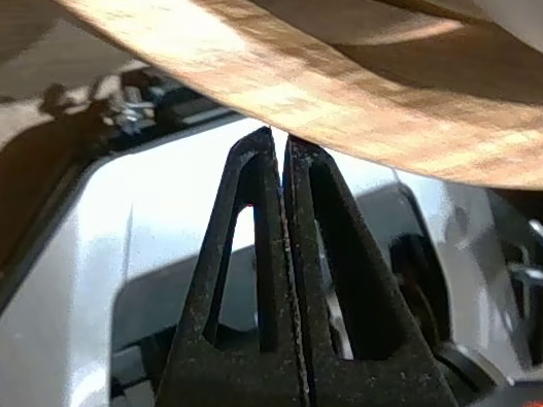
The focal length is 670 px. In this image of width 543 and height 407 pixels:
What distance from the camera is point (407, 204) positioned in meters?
0.585

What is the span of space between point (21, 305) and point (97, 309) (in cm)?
5.4

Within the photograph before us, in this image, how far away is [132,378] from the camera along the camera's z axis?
0.564 m

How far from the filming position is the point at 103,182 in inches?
17.77

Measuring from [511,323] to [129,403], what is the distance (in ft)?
1.294

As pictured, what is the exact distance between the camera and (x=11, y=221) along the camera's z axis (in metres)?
0.706

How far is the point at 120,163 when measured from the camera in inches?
17.80

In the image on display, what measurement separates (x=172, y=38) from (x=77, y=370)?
0.449 metres

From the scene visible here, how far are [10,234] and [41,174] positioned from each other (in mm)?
74

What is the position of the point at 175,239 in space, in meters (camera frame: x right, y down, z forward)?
(-0.072, 0.026, 0.493)

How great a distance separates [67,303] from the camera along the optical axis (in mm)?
475

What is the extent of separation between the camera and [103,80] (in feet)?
2.316

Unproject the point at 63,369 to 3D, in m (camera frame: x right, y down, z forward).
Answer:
(-0.157, 0.124, 0.495)

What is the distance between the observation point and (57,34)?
26.44 inches

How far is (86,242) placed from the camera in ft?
1.513

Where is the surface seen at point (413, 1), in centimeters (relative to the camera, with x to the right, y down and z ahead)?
(2.6, -3.8, 12.4)
